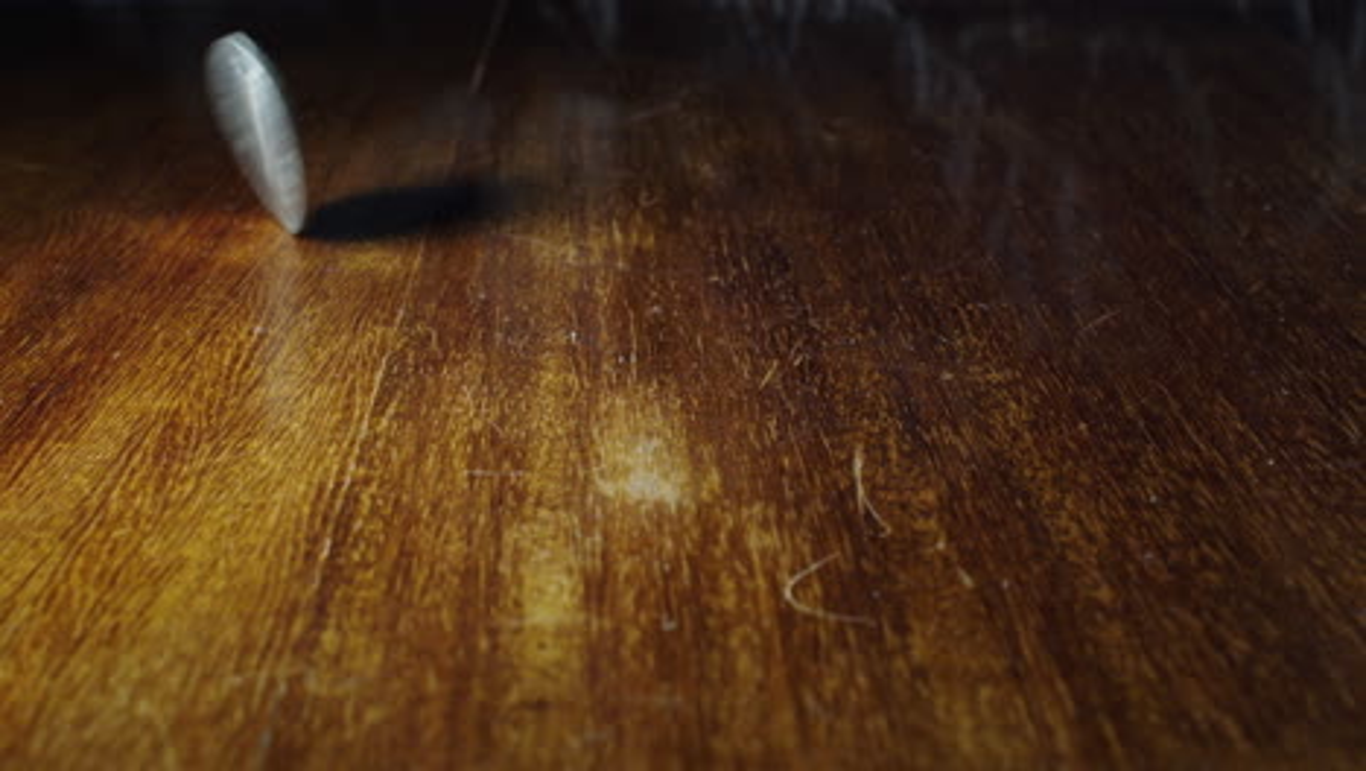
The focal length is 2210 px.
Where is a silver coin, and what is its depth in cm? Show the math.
Position in the image: (258, 127)
Edges: (223, 39), (296, 232)
Span in the image = √((296 - 223)² + (232 - 39)²) = 206 px
Physical span ≈ 2.4 cm
Depth = focal length × physical span / span in the image = 2210 × 2.4 / 206 = 25.7 cm
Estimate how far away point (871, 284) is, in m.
0.248
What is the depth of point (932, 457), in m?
0.212
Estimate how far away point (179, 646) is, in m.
0.187
